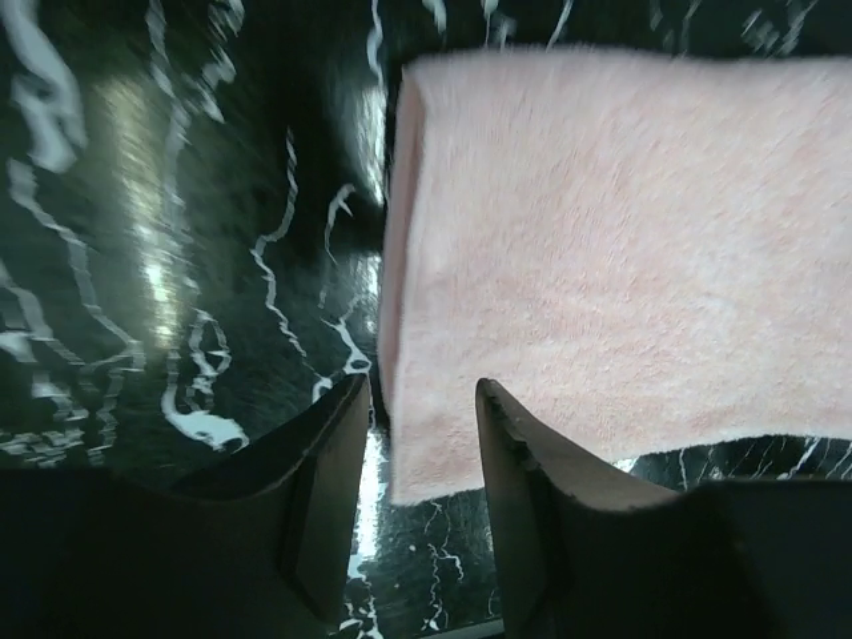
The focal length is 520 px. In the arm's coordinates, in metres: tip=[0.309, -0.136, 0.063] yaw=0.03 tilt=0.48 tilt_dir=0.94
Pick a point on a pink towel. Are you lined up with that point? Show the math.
Pink towel: at (619, 238)
Going straight down, the gripper lands at: (377, 305)
Offset right in the image ≈ 0.093 m
Offset up in the image ≈ 0.023 m
Image right, in the arm's axes = (cos(yaw), sin(yaw)) = (cos(0.03), sin(0.03)) = (1.000, 0.030)
Image up, in the arm's axes = (-sin(yaw), cos(yaw)) = (-0.030, 1.000)
Move = offset right × image right + offset up × image up = 0.093 × (1.000, 0.030) + 0.023 × (-0.030, 1.000) = (0.092, 0.026) m
Target = tip + move = (0.309, -0.136) + (0.092, 0.026) = (0.401, -0.110) m
Length of the move = √(0.092² + 0.026²) = 0.096 m
Lined up (within 0.02 m)? 0.096 ≥ 0.02, so no
